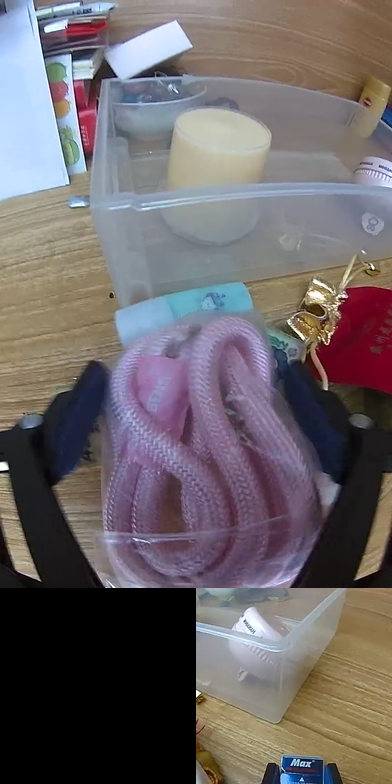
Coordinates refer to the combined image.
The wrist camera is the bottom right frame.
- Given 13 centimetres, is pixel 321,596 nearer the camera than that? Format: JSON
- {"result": false}
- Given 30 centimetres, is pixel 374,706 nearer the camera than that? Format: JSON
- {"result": true}
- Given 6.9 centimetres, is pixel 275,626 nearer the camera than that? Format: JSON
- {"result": false}
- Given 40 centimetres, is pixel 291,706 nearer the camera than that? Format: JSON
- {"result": true}
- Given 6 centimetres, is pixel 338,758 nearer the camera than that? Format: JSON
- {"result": false}
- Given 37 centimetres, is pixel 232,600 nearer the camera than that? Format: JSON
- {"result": true}
